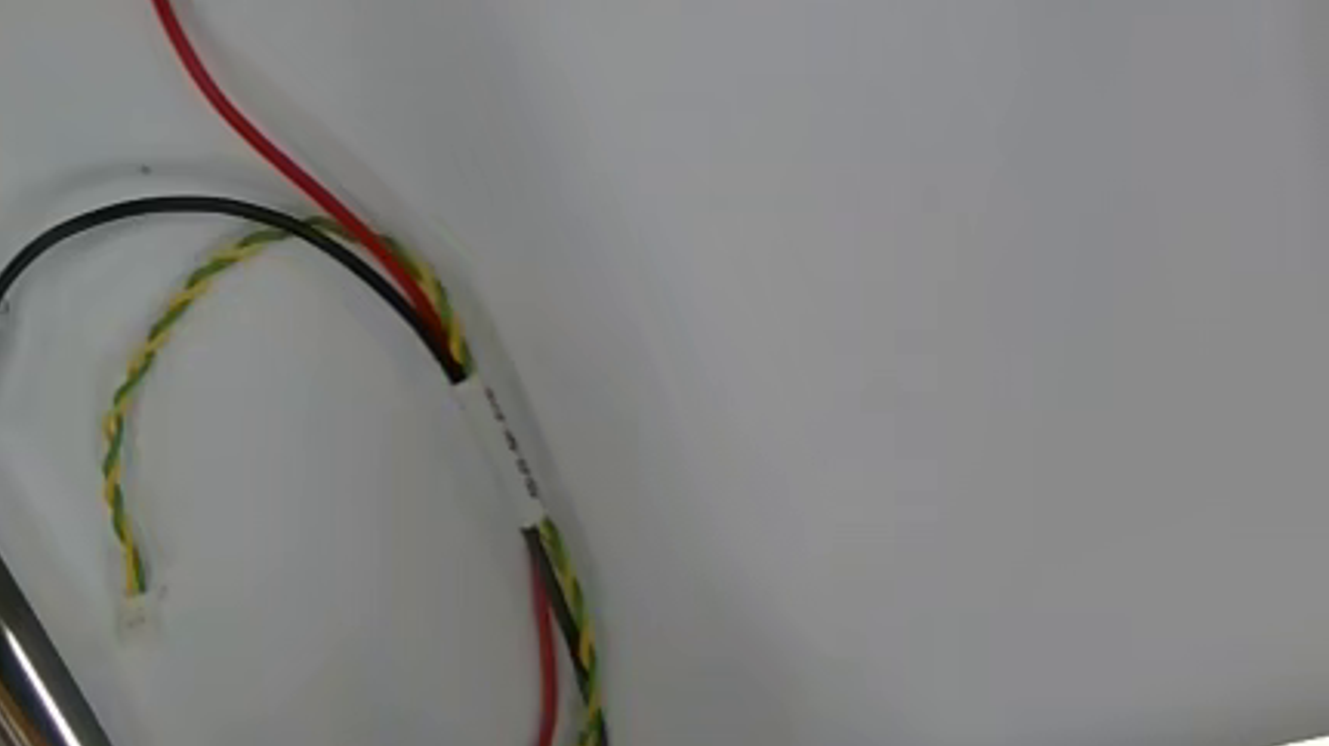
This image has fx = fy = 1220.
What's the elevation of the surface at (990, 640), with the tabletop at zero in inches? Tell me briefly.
Measured up from the tabletop, the surface at (990, 640) is at 0.0 inches.

